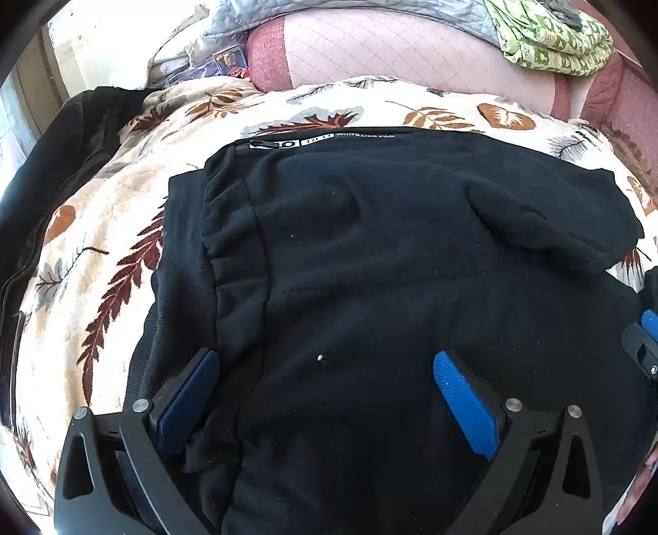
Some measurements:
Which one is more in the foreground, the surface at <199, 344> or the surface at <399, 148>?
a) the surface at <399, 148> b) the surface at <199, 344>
b
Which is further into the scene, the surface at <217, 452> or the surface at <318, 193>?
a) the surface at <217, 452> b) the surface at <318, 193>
b
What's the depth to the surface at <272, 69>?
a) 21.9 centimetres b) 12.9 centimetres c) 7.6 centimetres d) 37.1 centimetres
d
